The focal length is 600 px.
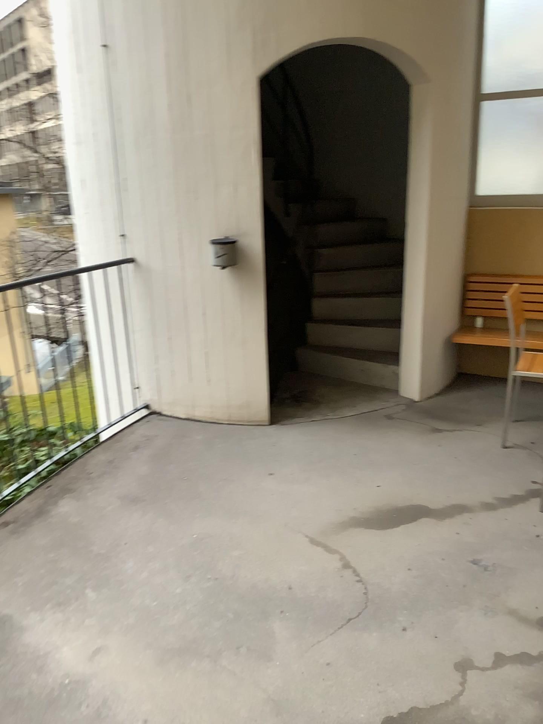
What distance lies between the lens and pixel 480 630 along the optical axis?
1969 millimetres

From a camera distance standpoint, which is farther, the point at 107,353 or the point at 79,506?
the point at 107,353

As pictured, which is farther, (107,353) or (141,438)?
(107,353)

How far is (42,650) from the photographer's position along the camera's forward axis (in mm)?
1937

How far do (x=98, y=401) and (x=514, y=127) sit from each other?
11.4ft

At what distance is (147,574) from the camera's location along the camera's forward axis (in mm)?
2309

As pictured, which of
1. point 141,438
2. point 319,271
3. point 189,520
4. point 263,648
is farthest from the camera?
point 319,271

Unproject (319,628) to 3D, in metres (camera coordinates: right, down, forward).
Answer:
(0.16, 0.91, 2.00)

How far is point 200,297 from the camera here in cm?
359

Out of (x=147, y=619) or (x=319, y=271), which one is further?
(x=319, y=271)

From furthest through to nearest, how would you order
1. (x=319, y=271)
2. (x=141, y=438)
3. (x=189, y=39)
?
(x=319, y=271) > (x=141, y=438) > (x=189, y=39)

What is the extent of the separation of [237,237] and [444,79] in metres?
1.76

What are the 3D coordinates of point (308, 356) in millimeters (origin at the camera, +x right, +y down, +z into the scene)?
(302, 18, 4781)

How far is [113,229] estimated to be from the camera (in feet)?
12.3

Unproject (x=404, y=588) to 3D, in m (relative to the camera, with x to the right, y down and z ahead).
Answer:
(0.49, 0.85, 2.19)

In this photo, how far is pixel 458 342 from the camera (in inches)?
173

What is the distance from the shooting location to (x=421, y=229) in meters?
3.97

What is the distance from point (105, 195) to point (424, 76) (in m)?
2.08

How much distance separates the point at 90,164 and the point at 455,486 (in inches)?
110

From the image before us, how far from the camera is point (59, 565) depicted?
238 cm

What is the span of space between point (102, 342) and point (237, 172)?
1465 millimetres

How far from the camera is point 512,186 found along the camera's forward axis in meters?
4.38

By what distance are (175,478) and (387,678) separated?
1573 mm
